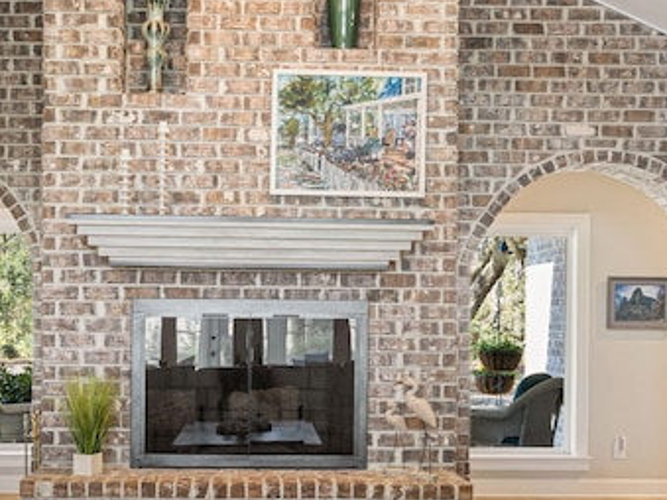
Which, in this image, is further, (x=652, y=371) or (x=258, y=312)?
(x=652, y=371)

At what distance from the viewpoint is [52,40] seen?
663cm

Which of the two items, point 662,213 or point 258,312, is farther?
point 662,213

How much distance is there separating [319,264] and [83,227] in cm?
113

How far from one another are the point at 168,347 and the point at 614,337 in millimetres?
4188

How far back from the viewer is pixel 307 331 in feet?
22.4

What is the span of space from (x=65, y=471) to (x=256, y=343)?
1.10 meters

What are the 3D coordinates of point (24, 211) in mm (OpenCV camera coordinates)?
(-1724, -213, 7742)

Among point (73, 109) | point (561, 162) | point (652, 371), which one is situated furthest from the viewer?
point (652, 371)

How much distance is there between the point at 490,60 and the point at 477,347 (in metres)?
3.68

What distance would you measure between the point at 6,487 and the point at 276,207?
3.85m

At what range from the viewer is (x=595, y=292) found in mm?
9930

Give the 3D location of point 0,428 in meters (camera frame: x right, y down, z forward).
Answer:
(-2.35, 1.26, 9.86)

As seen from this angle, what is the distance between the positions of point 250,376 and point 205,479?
58 cm

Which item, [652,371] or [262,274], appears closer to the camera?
[262,274]

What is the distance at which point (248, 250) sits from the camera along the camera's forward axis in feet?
21.5

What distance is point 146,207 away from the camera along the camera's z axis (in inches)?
261

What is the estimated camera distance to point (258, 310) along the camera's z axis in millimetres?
6779

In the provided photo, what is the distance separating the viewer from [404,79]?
6748mm

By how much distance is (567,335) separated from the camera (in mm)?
9985

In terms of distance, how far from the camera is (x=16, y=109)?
7.75 m

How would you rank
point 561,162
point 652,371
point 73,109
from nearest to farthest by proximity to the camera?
point 73,109 → point 561,162 → point 652,371

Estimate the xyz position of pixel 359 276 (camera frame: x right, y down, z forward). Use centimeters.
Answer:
(12, 13, 683)
